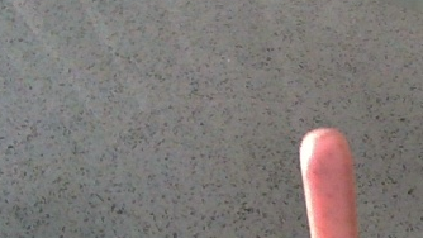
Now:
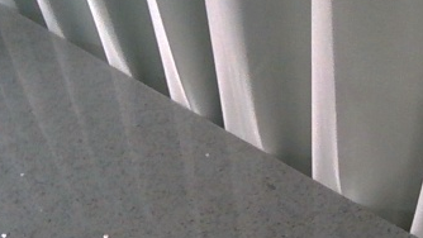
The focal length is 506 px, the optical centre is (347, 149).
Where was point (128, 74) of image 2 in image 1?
out of view
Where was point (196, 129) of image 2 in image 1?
out of view
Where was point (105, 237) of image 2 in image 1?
out of view
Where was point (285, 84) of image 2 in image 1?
out of view
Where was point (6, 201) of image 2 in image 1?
out of view
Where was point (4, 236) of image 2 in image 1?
out of view
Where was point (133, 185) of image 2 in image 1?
out of view
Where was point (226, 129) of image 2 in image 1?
out of view
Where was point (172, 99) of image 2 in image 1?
out of view
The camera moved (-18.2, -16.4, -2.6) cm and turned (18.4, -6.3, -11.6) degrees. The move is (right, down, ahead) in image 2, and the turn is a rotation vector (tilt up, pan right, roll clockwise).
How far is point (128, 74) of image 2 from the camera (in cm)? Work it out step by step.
Same point in image 1: out of view, so can't triangulate
Depth by eye ≈ 76.9 cm
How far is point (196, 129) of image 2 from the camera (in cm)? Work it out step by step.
Same point in image 1: out of view, so can't triangulate
Depth by eye ≈ 66.6 cm
